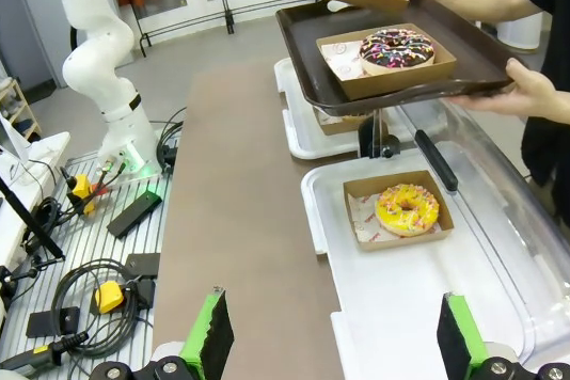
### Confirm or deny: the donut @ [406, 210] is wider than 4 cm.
Yes.

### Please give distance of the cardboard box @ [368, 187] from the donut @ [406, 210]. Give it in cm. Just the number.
8.3

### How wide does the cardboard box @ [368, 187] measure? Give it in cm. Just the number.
14.8

